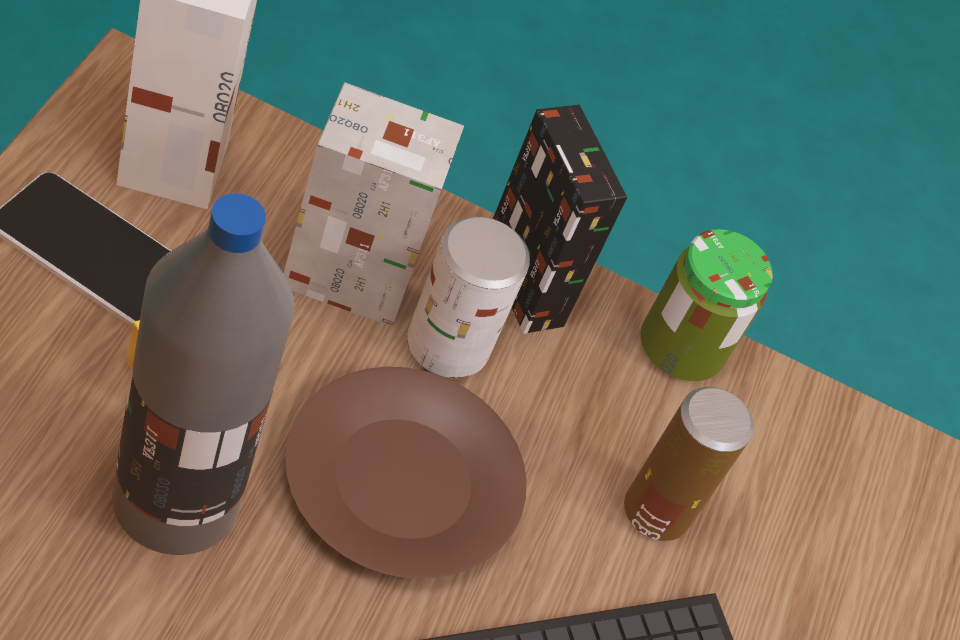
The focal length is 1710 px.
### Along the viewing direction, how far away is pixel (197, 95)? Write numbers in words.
one hundred twenty-five centimetres

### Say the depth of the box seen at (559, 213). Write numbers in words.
one hundred twenty-six centimetres

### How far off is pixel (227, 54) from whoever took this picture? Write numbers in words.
one hundred twenty-one centimetres

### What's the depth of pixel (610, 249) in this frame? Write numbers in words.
two hundred fifty-one centimetres

